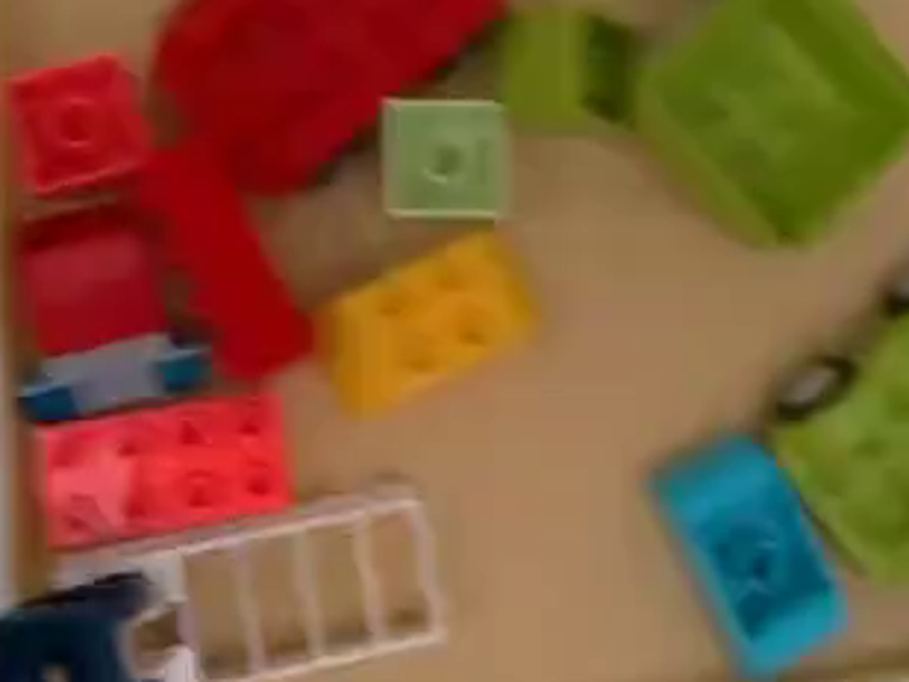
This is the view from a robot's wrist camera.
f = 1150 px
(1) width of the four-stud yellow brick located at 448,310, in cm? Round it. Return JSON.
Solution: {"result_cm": 3}
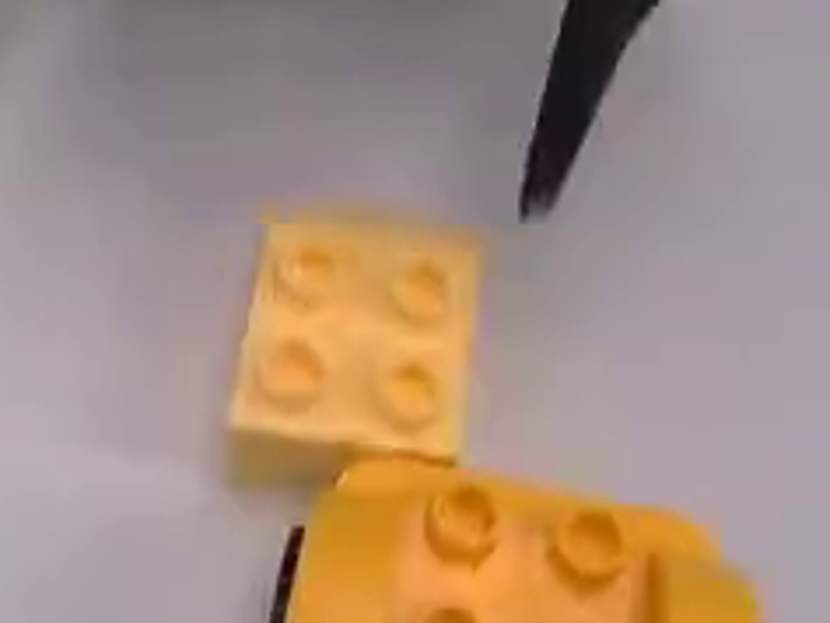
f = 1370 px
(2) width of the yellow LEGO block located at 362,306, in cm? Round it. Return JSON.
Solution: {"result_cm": 3}
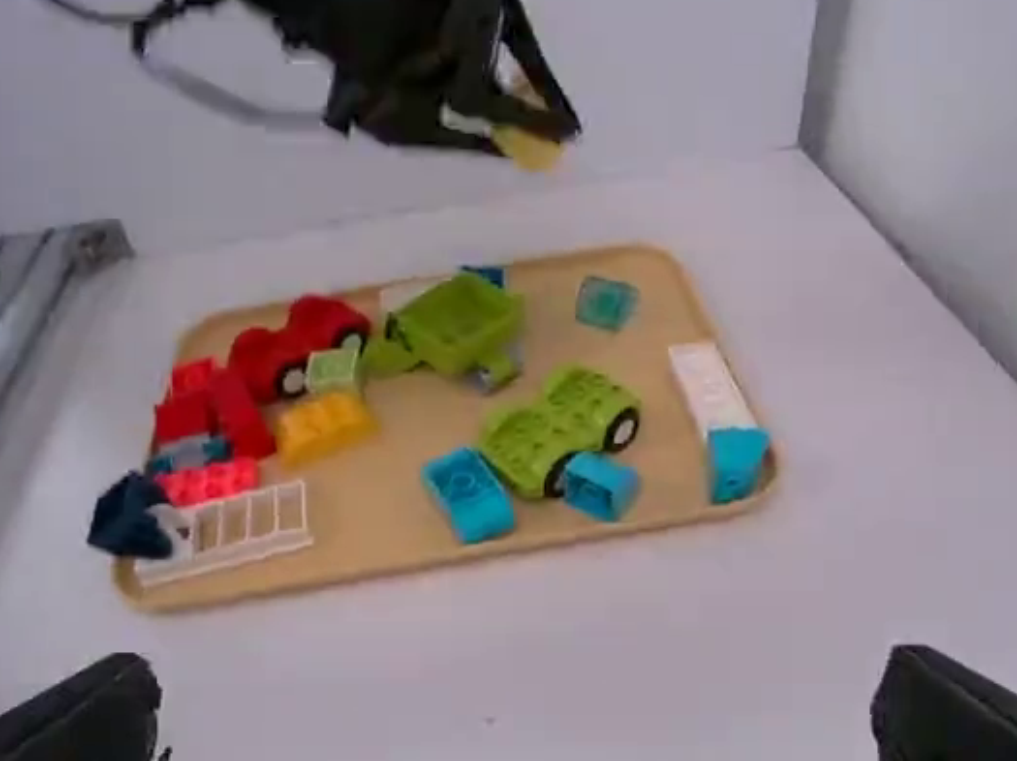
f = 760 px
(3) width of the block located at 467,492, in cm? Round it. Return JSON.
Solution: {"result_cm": 4}
